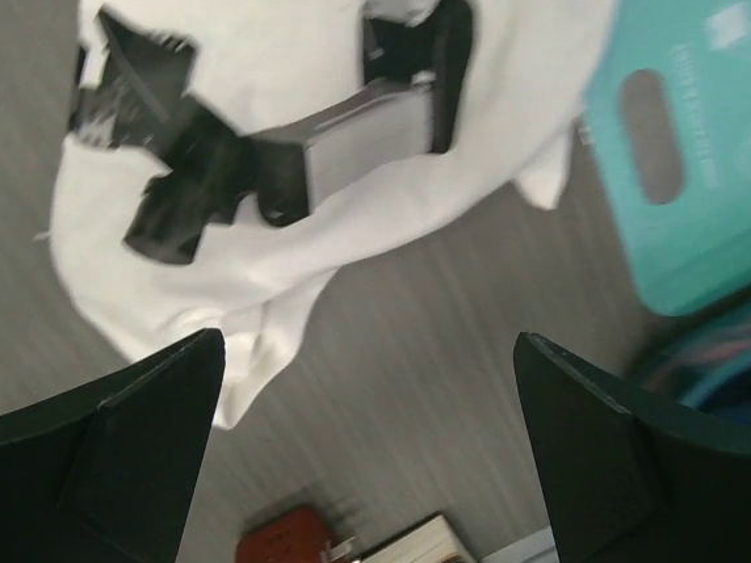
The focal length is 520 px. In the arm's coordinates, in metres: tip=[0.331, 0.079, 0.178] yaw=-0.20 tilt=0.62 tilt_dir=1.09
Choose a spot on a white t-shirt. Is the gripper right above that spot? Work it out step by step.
White t-shirt: at (256, 43)
Spot straight below the gripper: (325, 250)
Gap right in the image: about -0.029 m
Gap up in the image: about 0.098 m
Image right, in the arm's axes = (cos(yaw), sin(yaw)) = (cos(-0.20), sin(-0.20)) = (0.980, -0.199)
Image up, in the arm's axes = (-sin(yaw), cos(yaw)) = (0.199, 0.980)
Move = gap right * image right + gap up * image up = -0.029 * (0.980, -0.199) + 0.098 * (0.199, 0.980) = (-0.009, 0.102) m
New position = tip + move = (0.331, 0.079) + (-0.009, 0.102) = (0.322, 0.181) m
Length of the move = sqrt((-0.009)^2 + 0.102^2) = 0.102 m
Lined up (within 0.02 m)? 0.102 >= 0.02, so no
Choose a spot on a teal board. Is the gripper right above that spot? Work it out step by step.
Teal board: at (716, 162)
Spot straight below the gripper: (325, 250)
Gap right in the image: about 0.243 m
Gap up in the image: about 0.043 m
Image right, in the arm's axes = (cos(yaw), sin(yaw)) = (cos(-0.20), sin(-0.20)) = (0.980, -0.199)
Image up, in the arm's axes = (-sin(yaw), cos(yaw)) = (0.199, 0.980)
Move = gap right * image right + gap up * image up = 0.243 * (0.980, -0.199) + 0.043 * (0.199, 0.980) = (0.247, -0.006) m
New position = tip + move = (0.331, 0.079) + (0.247, -0.006) = (0.578, 0.073) m
Length of the move = sqrt(0.247^2 + (-0.006)^2) = 0.247 m
Lined up (within 0.02 m)? 0.247 >= 0.02, so no
